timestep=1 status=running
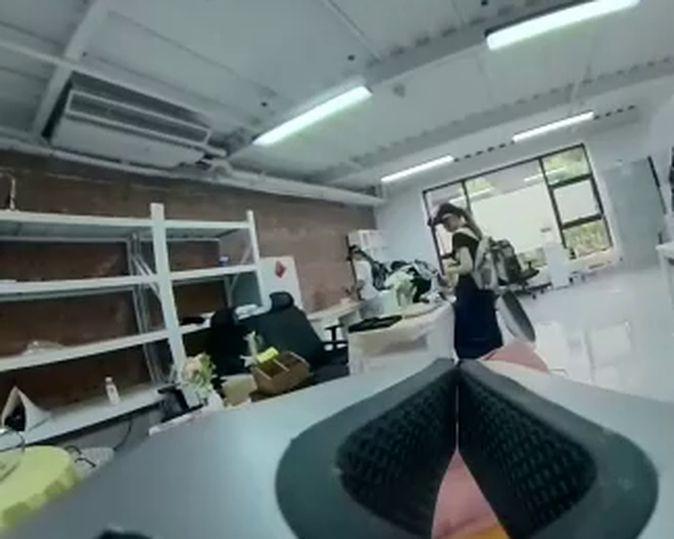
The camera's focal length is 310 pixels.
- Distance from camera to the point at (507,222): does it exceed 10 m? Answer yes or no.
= No.
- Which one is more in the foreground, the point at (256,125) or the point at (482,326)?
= point at (482,326)
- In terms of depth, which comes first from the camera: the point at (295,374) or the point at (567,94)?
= point at (295,374)
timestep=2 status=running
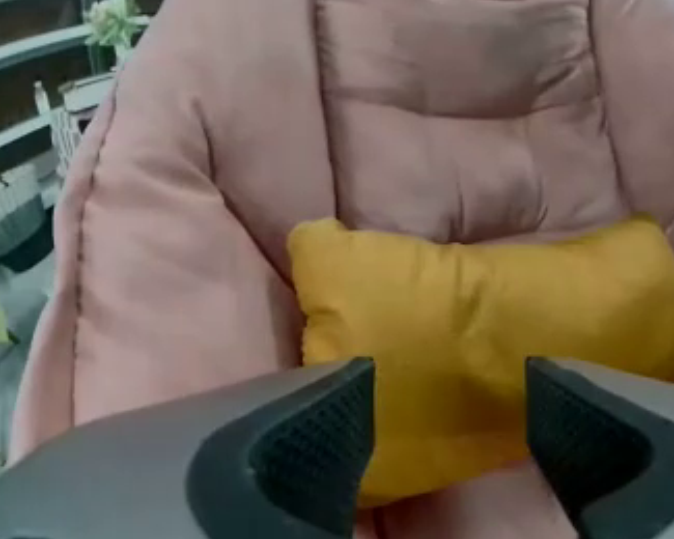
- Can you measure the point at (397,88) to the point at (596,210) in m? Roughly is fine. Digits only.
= 0.3
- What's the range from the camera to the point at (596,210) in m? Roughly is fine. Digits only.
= 0.3
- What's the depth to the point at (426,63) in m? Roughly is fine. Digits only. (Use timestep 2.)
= 0.3
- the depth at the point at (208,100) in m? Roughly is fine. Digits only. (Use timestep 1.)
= 2.6
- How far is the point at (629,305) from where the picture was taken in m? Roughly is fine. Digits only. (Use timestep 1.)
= 2.6
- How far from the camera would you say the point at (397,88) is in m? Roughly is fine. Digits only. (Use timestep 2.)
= 0.3
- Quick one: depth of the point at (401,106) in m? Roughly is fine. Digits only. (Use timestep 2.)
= 0.3
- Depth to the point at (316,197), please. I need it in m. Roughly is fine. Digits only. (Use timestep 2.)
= 0.3
